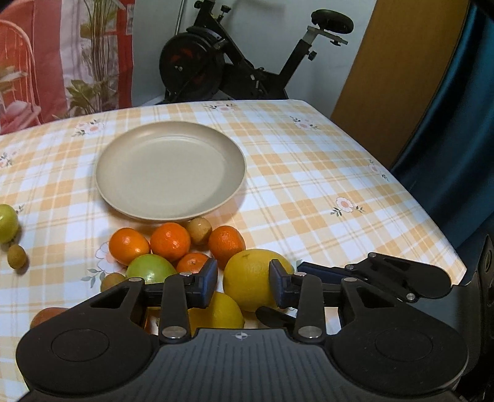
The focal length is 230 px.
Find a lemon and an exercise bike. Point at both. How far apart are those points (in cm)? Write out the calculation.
Lemon: at (246, 277), depth ≈ 15.9 cm
Exercise bike: at (194, 70), depth ≈ 115.1 cm
Gap across the image ≈ 90.4 cm
Depth gap = 115.1 − 15.9 = 99.2 cm
Distance = √(gap across the image² + depth gap²) = √(90.4² + 99.2²) = 134.2 cm
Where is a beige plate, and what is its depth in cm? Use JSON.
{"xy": [163, 170], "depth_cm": 29.3}
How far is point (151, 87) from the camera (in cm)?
136.0
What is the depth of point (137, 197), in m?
0.256
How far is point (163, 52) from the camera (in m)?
1.137
